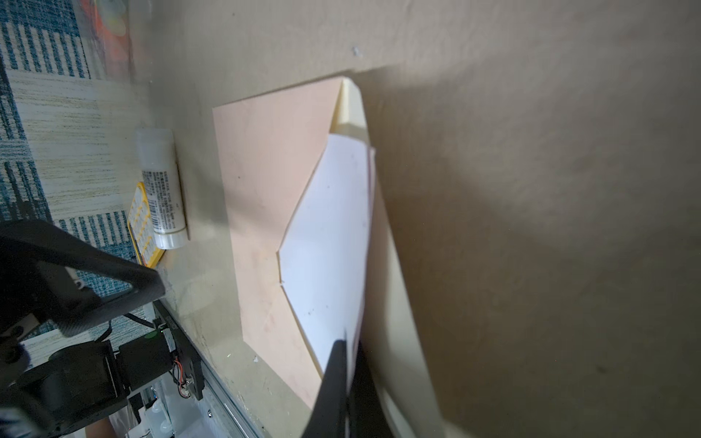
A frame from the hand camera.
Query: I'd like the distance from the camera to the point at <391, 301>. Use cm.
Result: 8.6
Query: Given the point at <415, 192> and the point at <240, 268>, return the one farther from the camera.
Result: point at <240, 268>
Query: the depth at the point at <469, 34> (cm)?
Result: 5.7
